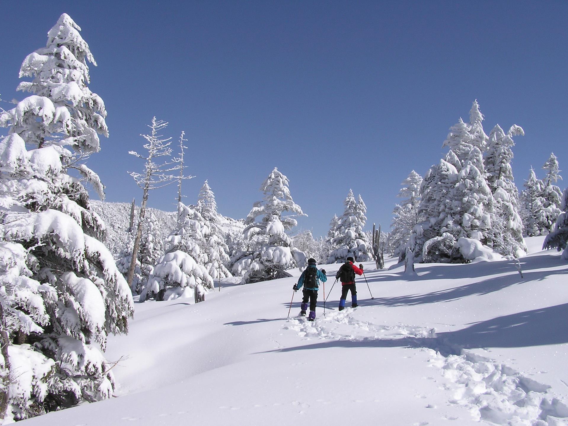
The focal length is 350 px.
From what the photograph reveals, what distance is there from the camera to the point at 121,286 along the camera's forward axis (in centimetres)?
885

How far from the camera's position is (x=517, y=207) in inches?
1209

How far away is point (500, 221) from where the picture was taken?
16194mm

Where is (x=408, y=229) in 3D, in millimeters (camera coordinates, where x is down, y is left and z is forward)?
(1785, -13324, 37393)

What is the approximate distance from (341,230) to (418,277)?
2265 centimetres

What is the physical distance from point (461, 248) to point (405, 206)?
23.3 metres

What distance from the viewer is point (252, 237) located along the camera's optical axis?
2528cm

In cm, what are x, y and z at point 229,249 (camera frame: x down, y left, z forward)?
(567, 850, 5476)

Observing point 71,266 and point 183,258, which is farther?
point 183,258

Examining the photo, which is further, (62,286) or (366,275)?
(366,275)

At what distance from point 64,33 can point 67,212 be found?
4.90 meters

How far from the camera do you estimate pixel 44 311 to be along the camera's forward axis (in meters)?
7.36

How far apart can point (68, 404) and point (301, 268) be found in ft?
59.7

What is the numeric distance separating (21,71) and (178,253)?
15.8 metres

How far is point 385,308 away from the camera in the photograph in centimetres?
1121

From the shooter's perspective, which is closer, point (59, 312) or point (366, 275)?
point (59, 312)

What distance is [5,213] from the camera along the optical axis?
704 centimetres

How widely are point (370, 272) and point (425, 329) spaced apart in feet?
39.8

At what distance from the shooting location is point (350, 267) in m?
11.7

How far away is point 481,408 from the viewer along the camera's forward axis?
14.2 feet

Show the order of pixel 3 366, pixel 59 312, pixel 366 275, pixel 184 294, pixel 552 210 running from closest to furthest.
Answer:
pixel 3 366, pixel 59 312, pixel 366 275, pixel 184 294, pixel 552 210

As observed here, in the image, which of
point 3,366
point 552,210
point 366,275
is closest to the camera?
point 3,366

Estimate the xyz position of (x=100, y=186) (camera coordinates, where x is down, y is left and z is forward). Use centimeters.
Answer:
(-67, 475, 908)
